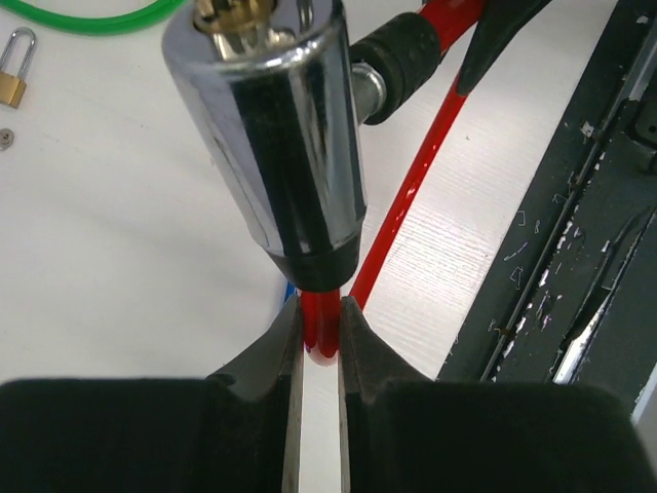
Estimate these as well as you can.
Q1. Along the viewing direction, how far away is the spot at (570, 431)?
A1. about 3.2 centimetres

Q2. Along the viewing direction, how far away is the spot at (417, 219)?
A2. about 35.6 centimetres

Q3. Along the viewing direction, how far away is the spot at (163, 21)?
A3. about 36.5 centimetres

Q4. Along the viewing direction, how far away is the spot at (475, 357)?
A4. about 36.7 centimetres

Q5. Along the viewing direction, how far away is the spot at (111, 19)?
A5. about 35.8 centimetres

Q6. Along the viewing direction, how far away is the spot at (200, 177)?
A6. about 36.4 centimetres

